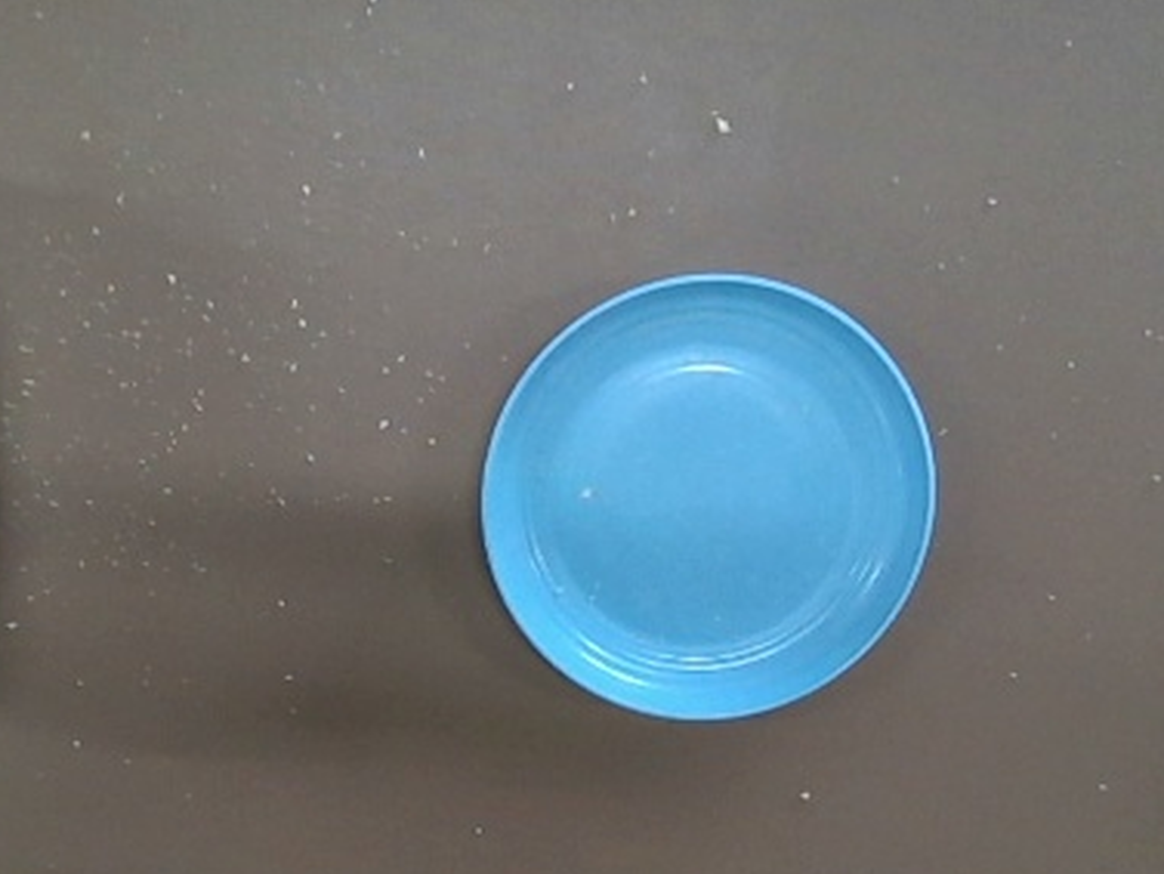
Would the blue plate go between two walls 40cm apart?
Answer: Yes
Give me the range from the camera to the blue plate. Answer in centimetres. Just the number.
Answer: 53.5
